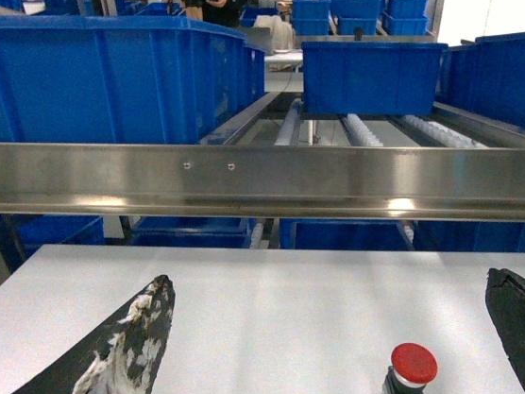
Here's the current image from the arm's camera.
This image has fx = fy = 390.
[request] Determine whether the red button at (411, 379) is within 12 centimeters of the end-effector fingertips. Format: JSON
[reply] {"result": false}
